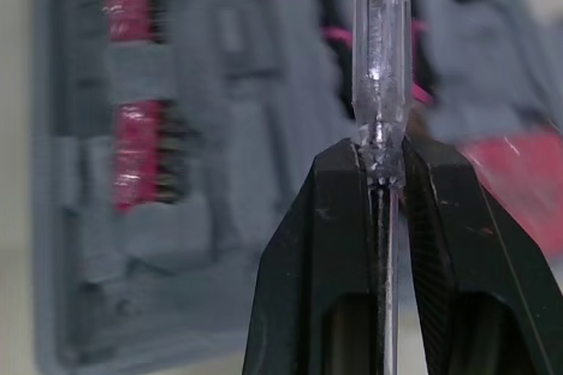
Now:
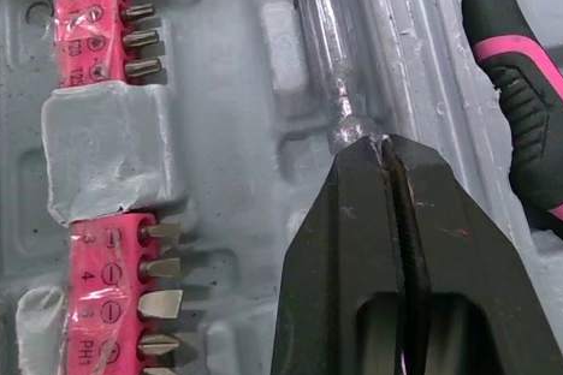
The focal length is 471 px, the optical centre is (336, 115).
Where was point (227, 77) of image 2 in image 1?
[201, 44]
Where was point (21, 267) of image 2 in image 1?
[84, 135]
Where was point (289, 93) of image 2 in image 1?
[234, 53]
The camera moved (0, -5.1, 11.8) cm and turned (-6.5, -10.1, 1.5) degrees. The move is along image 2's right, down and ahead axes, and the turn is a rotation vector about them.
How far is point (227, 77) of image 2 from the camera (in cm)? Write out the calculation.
Match in image 1: (201, 44)
Lens distortion: small
Corrected for the turn = (201, 44) rotated by (6.5, 10.1, -1.5) degrees = (283, -6)
Shift in y = -6 - 77 = -83 px
Pixels from centre = -6 - 115 = -121 px
Depth = (focal length × move down - pixels from centre × move ahead) / shift = (471 × (-5.1) - (-121) × 11.8) / (-83) = (-2402.1 - (-1427.8)) / (-83) = -974.3 / (-83) = 11.7 cm
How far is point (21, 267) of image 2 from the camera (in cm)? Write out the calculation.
Match in image 1: (84, 135)
Lens distortion: small
Corrected for the turn = (84, 135) rotated by (6.5, 10.1, -1.5) degrees = (182, 87)
Shift in y = 87 - 267 = -180 px
Pixels from centre = 87 - 115 = -28 px
Depth = (focal length × move down - pixels from centre × move ahead) / shift = (471 × (-5.1) - (-28) × 11.8) / (-180) = (-2402.1 - (-330.4)) / (-180) = -2071.7 / (-180) = 11.5 cm
